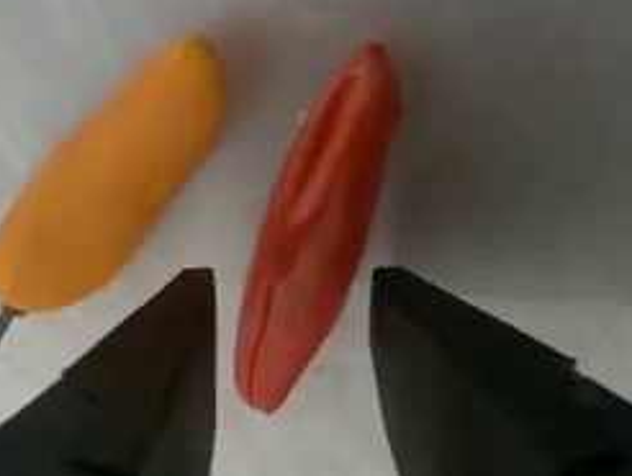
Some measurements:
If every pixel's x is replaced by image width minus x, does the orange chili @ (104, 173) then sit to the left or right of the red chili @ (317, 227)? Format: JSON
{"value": "right"}
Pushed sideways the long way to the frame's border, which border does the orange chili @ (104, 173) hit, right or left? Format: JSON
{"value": "right"}
